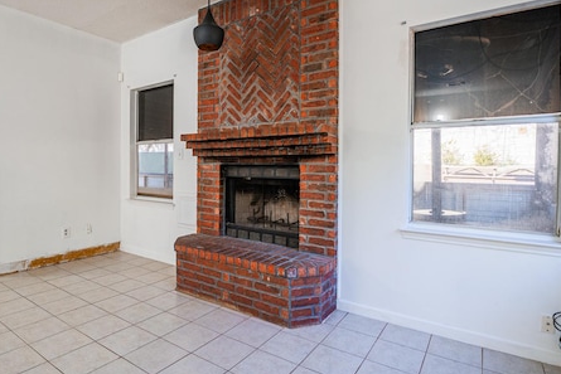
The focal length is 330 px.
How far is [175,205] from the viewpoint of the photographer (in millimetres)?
3938

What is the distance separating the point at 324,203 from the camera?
9.47 feet

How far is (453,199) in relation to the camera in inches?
103

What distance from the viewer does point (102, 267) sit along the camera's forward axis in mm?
3871

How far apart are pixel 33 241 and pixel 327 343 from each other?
355cm

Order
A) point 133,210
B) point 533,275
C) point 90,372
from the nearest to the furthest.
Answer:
point 90,372, point 533,275, point 133,210

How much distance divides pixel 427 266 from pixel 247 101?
6.95 ft

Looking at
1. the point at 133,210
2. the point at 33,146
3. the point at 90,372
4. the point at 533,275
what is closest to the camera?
the point at 90,372

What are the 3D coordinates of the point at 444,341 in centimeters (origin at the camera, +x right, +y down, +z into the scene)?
(114, 109, 256)

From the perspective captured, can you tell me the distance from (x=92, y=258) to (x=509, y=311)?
14.4 ft

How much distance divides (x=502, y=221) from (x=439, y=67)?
1193mm

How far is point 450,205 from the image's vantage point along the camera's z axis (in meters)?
2.63

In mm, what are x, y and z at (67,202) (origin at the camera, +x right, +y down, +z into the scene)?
(-2769, 191, 4035)

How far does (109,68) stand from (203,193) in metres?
2.47

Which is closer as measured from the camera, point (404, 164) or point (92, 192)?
point (404, 164)

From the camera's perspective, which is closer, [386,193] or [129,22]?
[386,193]

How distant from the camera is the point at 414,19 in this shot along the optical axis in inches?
101

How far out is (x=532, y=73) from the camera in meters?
2.33

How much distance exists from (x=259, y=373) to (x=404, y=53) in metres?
2.49

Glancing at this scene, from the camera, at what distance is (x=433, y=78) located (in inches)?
103

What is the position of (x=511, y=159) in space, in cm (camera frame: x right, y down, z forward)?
(156, -20, 242)

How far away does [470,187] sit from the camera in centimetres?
256

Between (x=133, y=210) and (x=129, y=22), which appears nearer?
(x=129, y=22)
